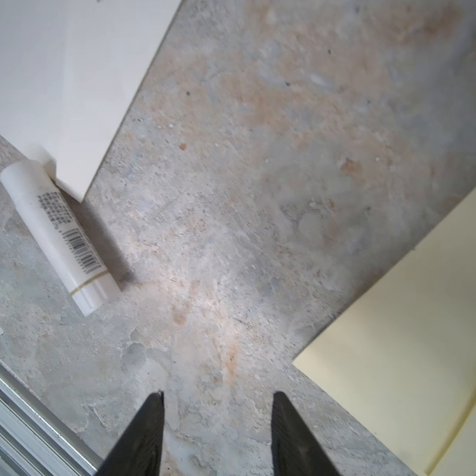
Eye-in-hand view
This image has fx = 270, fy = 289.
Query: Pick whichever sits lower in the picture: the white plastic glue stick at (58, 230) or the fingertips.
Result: the fingertips
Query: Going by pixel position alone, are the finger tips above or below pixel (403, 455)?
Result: above
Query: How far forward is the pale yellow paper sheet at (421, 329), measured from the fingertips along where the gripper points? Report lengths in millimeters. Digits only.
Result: 45
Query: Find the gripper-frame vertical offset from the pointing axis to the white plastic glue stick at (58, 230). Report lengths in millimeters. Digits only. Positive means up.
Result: 32
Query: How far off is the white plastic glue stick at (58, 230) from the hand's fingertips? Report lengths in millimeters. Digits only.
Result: 121
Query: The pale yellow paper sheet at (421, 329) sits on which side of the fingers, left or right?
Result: right
